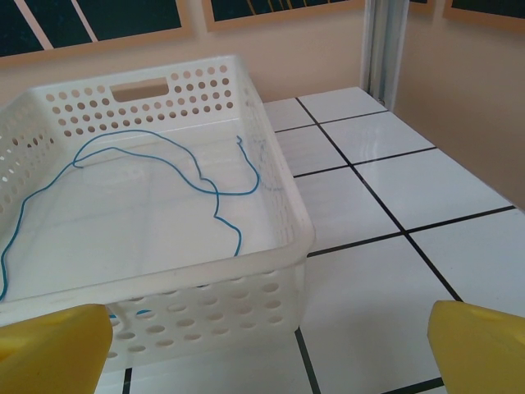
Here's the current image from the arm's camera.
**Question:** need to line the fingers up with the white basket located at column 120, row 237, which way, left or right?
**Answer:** left

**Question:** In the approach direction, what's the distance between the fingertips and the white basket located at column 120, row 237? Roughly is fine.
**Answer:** 0.16 m

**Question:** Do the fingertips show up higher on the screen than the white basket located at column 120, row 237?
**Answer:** no

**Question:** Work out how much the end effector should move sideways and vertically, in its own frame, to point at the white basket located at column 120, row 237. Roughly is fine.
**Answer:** left by 0.12 m; down by 0.08 m

